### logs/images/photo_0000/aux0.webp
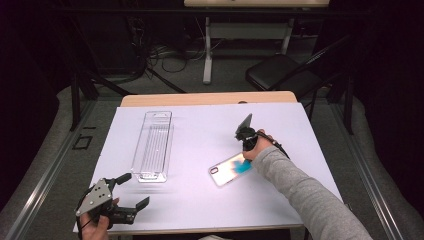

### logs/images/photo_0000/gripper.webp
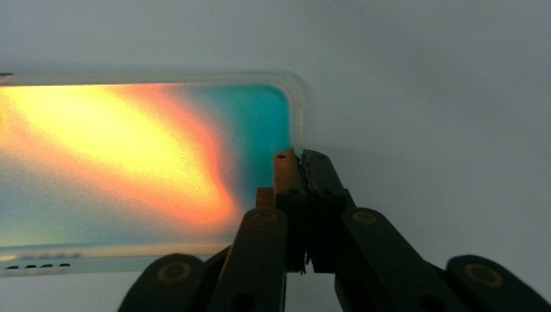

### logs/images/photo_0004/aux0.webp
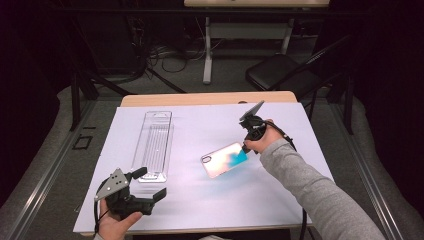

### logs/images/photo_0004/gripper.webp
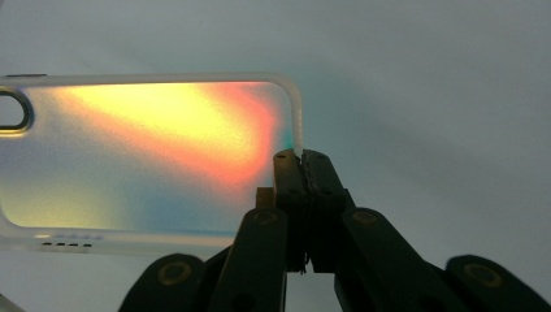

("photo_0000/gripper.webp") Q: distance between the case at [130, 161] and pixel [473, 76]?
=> About 12.8 centimetres.
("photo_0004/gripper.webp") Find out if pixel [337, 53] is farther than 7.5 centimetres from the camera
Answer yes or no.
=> Yes.
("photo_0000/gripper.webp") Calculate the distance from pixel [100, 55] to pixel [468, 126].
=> roughly 13.9 centimetres
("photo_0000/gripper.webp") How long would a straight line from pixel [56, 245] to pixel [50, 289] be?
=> I'd say 2.1 centimetres.
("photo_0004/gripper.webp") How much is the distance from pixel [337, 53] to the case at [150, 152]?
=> Straight line: 12.6 centimetres.
